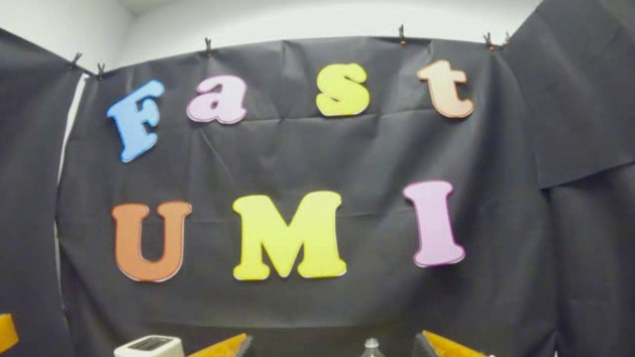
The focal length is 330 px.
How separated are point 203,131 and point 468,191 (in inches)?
37.25

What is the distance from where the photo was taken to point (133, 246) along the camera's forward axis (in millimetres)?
968

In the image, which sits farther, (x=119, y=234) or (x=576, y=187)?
(x=119, y=234)

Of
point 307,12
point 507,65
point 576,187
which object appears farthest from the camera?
point 307,12

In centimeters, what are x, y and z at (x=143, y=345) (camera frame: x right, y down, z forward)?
(-47.3, 48.5, 66.8)

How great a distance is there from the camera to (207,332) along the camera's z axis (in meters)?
0.910

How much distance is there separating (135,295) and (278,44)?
1211mm

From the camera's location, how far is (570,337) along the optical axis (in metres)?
0.652

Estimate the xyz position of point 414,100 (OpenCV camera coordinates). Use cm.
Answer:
(34.8, -33.1, 112.7)

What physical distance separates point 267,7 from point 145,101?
1214mm

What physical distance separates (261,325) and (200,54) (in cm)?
120.8

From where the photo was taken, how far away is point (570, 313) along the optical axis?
0.686 meters

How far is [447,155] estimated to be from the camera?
1043 millimetres

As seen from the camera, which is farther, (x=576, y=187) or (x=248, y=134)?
(x=248, y=134)

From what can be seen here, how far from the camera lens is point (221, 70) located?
120.6cm

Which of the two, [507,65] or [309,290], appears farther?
[507,65]

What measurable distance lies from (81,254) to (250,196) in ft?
2.332

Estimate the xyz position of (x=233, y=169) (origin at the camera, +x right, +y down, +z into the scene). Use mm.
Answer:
(-288, -37, 1099)

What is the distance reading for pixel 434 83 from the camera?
44.79 inches

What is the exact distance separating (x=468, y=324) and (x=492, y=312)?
0.295ft

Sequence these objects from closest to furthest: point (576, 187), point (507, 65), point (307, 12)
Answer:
point (576, 187), point (507, 65), point (307, 12)

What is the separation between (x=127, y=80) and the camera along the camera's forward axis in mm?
1231

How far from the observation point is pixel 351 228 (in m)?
1.019
